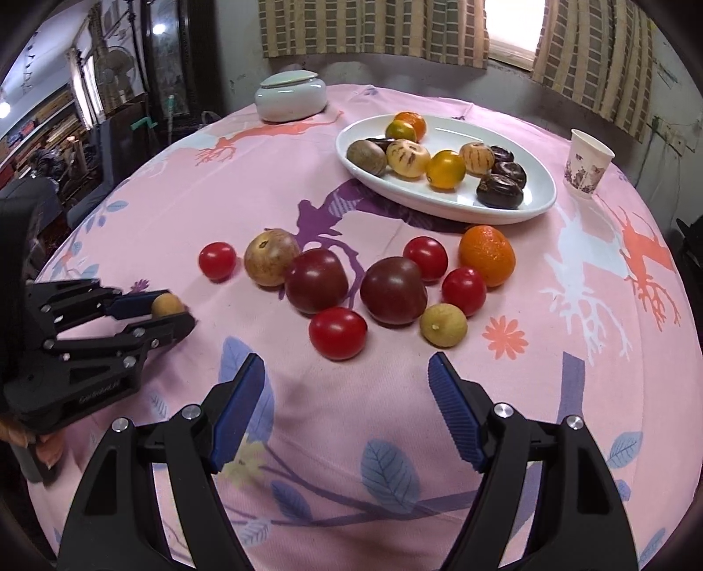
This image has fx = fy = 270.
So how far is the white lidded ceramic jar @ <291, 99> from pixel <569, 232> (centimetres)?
45 cm.

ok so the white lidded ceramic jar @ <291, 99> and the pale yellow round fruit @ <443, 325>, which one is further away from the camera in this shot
The white lidded ceramic jar.

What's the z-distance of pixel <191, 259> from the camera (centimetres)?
21 cm.

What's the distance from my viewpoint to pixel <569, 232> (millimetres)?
211 mm.

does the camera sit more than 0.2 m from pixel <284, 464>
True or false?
False.

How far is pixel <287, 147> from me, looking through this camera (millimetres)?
330 mm.

